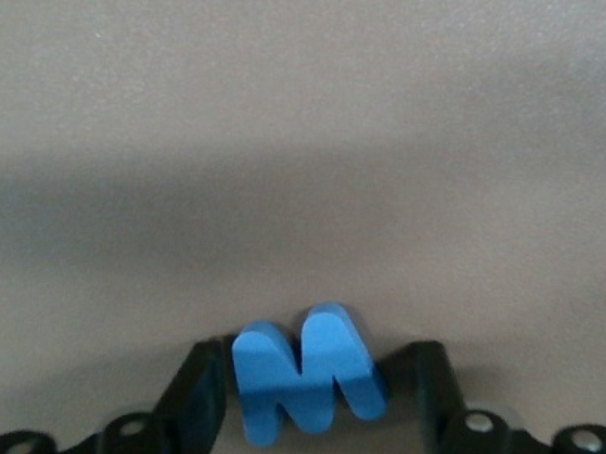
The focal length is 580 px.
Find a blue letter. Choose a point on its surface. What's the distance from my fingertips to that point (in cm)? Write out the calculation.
Where the fingertips would meet: at (318, 365), depth ≈ 16.4 cm
Blue letter: at (274, 387), depth ≈ 14.8 cm
Ahead = object depth - fingertip depth = 14.8 - 16.4 = -1.6 cm
Right of the fingertips ≈ -1.0 cm
Down from the fingertips ≈ 0.0 cm
Distance = √(ahead² + right² + down²) = √((-1.6)² + (-1.0)² + 0.0²) = 1.9 cm
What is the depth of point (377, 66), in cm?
14.4
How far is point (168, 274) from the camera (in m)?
0.154
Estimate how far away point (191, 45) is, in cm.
14.6
